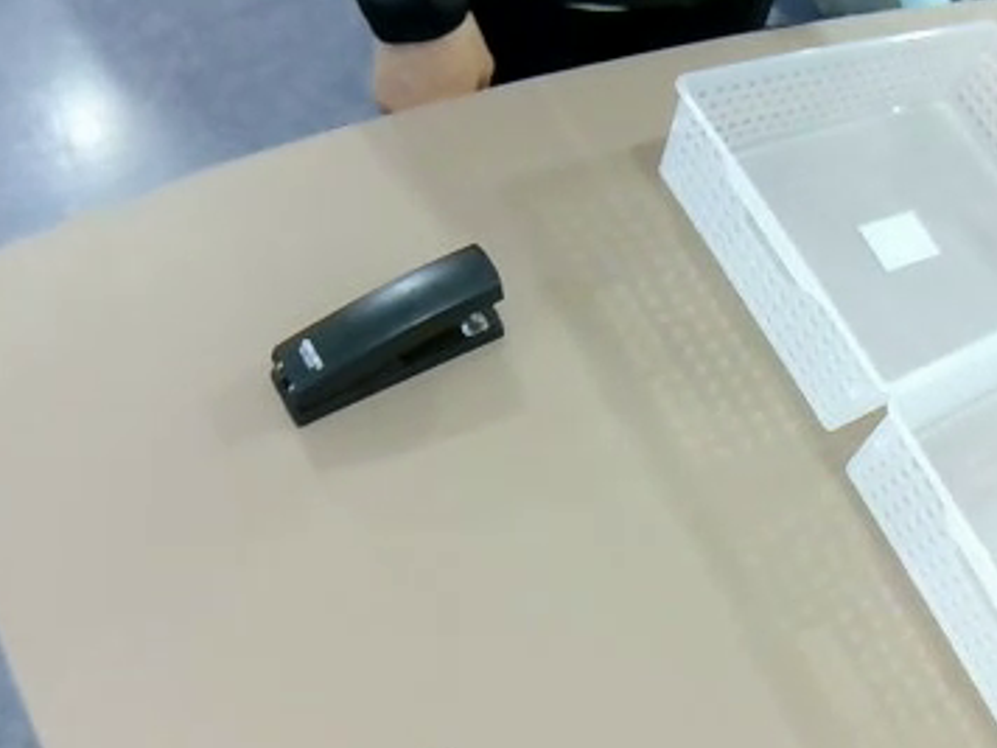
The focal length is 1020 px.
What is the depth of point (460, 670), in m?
0.46
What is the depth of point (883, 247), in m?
0.63
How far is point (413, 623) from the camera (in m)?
0.46
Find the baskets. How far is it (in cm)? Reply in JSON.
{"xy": [975, 584], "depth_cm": 48.6}
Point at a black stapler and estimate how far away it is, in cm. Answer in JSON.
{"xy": [390, 334], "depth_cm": 46.0}
